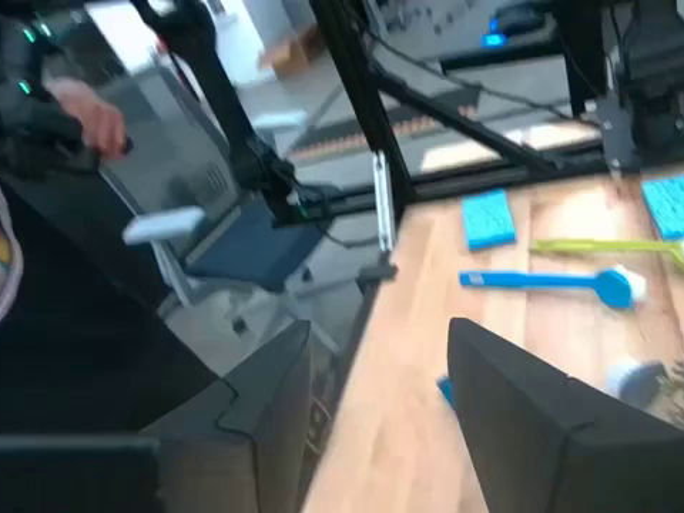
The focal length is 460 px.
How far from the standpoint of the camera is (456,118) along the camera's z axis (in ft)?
2.158

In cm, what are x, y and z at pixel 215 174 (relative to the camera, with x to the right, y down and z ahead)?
(-50.4, -32.7, 184.4)

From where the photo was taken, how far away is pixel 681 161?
1.927 ft

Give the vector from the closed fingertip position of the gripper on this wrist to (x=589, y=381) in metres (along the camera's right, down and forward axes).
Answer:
(0.219, 0.096, 0.317)

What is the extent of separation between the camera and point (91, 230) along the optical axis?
195.4 centimetres

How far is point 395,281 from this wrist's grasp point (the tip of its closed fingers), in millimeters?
543

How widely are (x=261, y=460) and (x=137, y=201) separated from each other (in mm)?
1695

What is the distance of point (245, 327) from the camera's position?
83.27 inches

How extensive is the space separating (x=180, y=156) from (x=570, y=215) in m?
1.487

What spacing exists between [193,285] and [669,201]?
4.555ft

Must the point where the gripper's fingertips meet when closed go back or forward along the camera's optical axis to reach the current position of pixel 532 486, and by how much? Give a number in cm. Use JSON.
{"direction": "back", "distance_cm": 3.9}

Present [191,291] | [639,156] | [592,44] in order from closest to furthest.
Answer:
[639,156]
[592,44]
[191,291]

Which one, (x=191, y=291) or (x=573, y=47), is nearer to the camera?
(x=573, y=47)

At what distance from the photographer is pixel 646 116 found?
0.584 m

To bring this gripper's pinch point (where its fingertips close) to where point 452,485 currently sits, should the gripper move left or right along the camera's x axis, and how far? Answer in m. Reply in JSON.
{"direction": "right", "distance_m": 0.087}

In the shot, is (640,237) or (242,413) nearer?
(242,413)

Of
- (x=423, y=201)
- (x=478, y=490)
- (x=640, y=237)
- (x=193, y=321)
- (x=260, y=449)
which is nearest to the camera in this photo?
(x=260, y=449)

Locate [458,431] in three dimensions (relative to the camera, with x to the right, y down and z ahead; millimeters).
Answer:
(111, 168, 441)

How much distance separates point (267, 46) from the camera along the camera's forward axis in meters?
5.487

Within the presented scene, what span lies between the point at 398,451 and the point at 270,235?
1167 millimetres

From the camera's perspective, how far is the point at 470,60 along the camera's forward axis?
107.8 cm

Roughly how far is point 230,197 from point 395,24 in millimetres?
4143

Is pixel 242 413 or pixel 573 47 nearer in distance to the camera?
pixel 242 413

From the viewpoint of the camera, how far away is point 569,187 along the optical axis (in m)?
0.652

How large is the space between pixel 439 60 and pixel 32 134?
0.929 meters

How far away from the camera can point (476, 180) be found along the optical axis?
2.395ft

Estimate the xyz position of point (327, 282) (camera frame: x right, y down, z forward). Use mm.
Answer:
(-64, 113, 1967)
